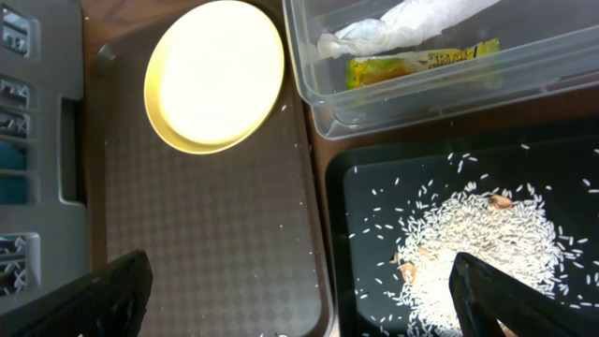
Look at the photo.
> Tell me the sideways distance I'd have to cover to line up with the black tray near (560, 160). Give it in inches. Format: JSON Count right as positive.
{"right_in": 8.5}
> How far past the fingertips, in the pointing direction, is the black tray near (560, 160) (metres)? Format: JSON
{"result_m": 0.158}
